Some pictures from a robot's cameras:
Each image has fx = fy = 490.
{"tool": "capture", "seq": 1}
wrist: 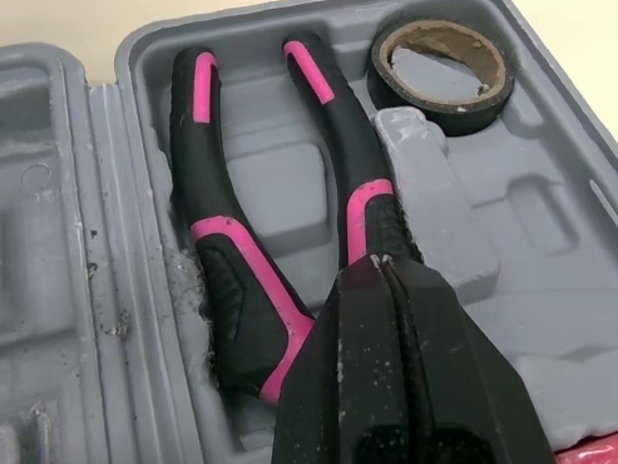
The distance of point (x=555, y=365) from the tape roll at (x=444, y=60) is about 9.4 cm.
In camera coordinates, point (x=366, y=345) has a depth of 6.5 cm.
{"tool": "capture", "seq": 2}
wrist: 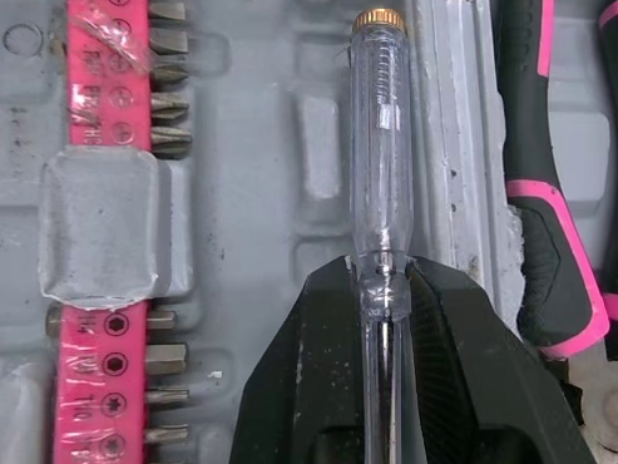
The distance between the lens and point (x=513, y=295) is 11.0 cm.
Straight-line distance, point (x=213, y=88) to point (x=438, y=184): 5.5 cm.
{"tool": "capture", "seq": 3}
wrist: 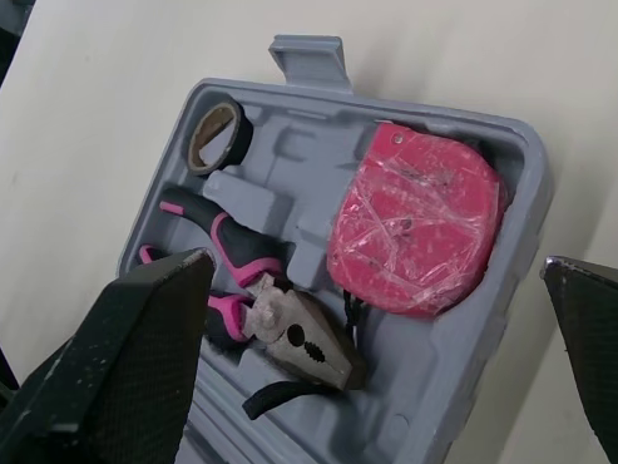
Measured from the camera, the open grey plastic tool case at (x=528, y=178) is 12.7 cm away.
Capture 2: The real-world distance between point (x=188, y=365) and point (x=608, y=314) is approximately 10.1 cm.
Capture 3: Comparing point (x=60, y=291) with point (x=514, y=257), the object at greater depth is point (x=60, y=291).
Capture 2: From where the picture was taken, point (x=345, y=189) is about 11.2 cm away.
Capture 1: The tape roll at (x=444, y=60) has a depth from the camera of 14.7 cm.
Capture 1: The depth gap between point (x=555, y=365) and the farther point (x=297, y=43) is 4.0 cm.
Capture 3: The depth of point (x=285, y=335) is 17.8 cm.
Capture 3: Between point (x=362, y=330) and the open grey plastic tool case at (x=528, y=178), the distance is 7.4 cm.
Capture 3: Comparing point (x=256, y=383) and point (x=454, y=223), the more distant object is point (x=256, y=383).
